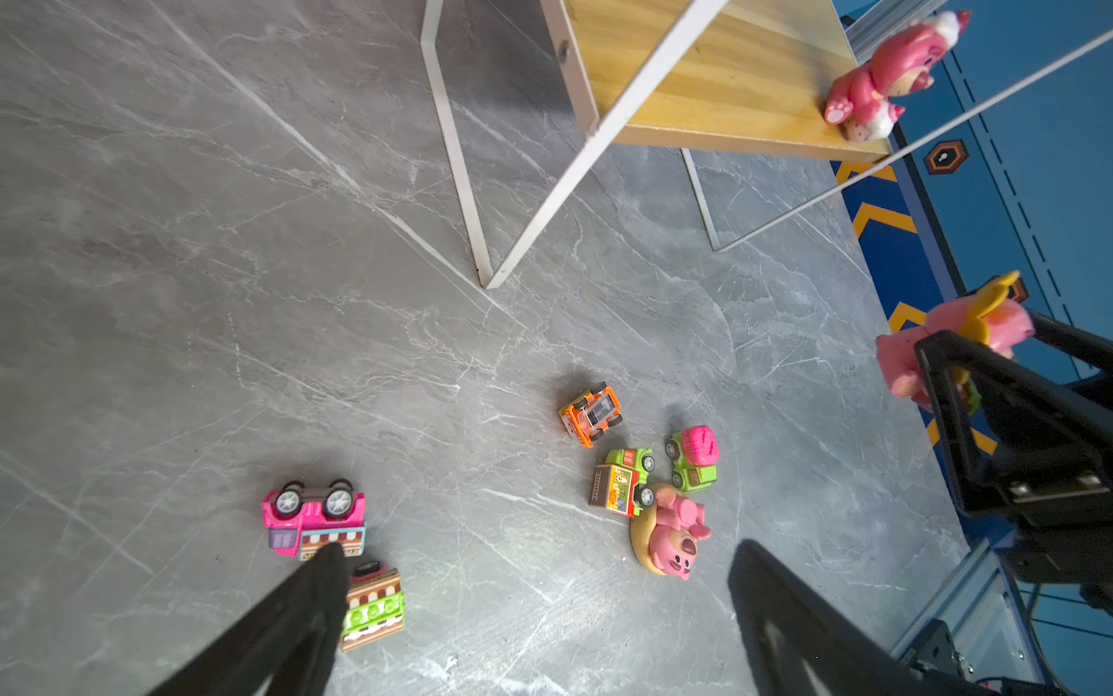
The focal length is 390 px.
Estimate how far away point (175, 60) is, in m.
0.239
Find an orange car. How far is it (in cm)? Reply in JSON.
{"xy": [593, 414], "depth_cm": 28.1}
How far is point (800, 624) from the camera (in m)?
0.071
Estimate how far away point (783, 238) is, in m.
0.511
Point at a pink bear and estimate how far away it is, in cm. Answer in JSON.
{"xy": [894, 76], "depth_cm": 22.8}
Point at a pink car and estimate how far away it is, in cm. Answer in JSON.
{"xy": [311, 518], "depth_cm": 19.5}
